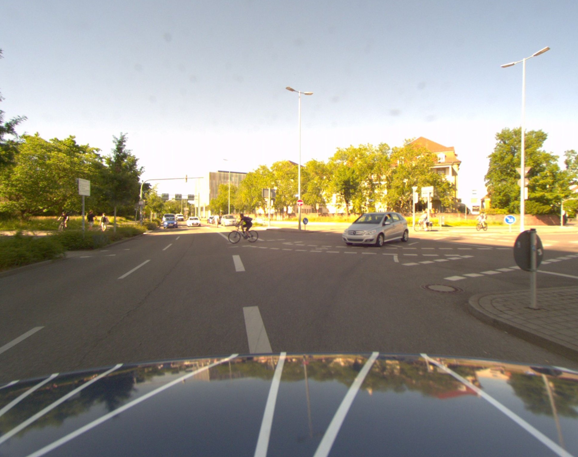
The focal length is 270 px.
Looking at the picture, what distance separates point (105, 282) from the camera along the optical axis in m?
7.03

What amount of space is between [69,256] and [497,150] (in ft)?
283

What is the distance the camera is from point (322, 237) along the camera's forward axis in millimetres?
18664

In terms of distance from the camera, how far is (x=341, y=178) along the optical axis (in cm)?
4767

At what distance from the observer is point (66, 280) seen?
23.9 ft

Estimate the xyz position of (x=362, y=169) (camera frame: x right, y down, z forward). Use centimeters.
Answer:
(1646, -1325, 6152)

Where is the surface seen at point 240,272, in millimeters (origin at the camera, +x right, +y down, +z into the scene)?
(-1448, 1277, 8041)

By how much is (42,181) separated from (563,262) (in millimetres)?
30665

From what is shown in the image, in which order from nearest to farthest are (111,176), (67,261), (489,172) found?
1. (67,261)
2. (111,176)
3. (489,172)

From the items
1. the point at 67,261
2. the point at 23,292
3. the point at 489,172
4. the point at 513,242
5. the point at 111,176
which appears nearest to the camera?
the point at 23,292

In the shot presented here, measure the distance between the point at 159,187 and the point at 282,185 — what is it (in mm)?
39216

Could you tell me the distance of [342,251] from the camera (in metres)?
11.9

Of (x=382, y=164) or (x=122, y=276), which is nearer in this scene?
(x=122, y=276)

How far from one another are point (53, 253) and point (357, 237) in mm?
12130

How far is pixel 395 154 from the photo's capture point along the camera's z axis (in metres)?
63.2

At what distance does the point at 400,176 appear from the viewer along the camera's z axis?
194 ft

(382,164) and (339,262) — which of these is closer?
(339,262)

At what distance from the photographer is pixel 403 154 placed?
59.7 meters

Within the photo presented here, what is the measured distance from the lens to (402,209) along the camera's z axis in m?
64.2

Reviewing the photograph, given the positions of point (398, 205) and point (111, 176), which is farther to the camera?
point (398, 205)

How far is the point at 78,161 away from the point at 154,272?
23.3m

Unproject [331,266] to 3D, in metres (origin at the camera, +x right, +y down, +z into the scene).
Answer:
(1.32, 1.19, 8.62)

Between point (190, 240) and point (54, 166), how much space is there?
14317 mm
